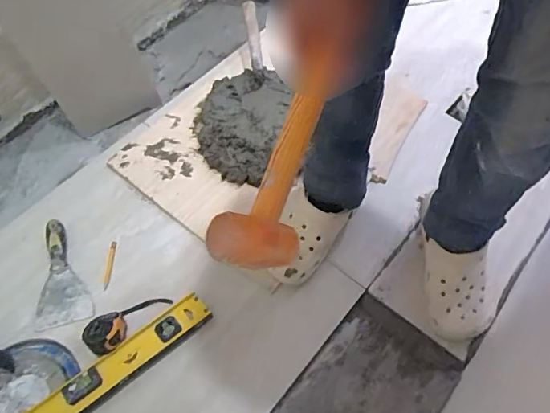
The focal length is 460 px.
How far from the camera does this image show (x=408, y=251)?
865mm

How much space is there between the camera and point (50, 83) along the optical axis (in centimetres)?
84.9

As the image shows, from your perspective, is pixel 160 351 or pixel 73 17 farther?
pixel 73 17

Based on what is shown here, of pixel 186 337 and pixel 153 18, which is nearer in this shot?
pixel 186 337

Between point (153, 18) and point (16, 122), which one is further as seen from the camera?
point (153, 18)

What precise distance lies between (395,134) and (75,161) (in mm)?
692

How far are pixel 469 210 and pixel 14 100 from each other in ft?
3.011

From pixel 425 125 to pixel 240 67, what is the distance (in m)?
0.444

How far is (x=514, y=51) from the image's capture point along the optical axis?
1.362ft

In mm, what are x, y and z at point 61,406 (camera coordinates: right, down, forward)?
(-326, 305, 702)

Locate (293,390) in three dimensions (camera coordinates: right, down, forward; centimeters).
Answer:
(3.0, 29.7, 74.4)

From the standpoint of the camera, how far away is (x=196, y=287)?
0.808 meters

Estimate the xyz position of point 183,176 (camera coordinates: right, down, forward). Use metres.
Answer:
(-0.187, -0.061, 0.939)

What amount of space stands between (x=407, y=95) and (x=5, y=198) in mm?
890

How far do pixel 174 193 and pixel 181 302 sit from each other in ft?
0.742

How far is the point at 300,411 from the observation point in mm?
731

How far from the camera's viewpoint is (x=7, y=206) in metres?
0.925

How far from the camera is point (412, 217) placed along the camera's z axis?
908 mm

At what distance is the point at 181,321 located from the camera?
780mm

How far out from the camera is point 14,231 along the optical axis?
0.878 meters

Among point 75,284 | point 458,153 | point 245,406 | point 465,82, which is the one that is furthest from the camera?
point 465,82

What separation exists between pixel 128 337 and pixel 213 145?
1.331ft

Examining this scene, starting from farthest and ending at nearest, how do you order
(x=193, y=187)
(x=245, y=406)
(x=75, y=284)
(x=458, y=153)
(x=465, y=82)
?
(x=465, y=82), (x=193, y=187), (x=75, y=284), (x=245, y=406), (x=458, y=153)
